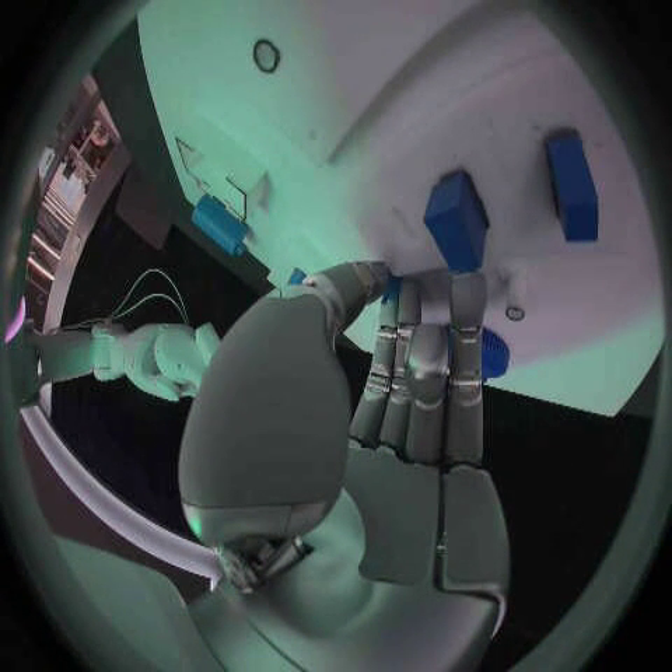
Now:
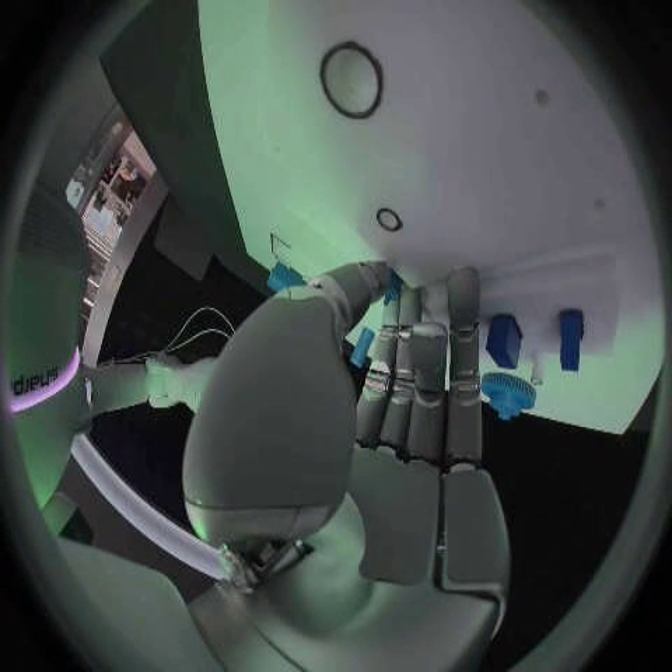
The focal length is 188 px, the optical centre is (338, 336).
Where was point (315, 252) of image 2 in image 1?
[219, 155]
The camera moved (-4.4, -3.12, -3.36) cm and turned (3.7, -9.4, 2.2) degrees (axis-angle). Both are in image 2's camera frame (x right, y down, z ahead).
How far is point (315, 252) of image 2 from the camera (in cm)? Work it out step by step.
Match in image 1: (219, 155)
Lens distortion: too large to triangulate
Depth by eye ≈ 12.9 cm
